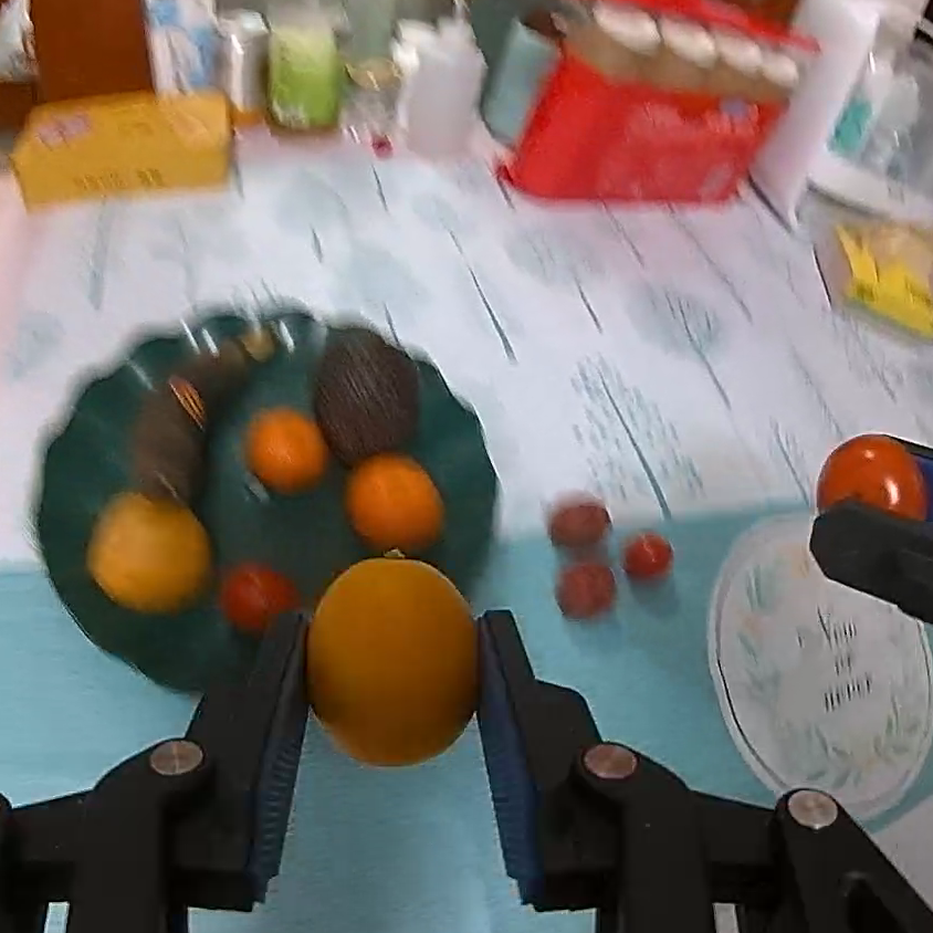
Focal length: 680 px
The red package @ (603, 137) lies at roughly 0.501m from the camera.
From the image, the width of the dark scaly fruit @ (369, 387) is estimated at 0.055m.
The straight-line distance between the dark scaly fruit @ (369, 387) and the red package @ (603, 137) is 0.342m.
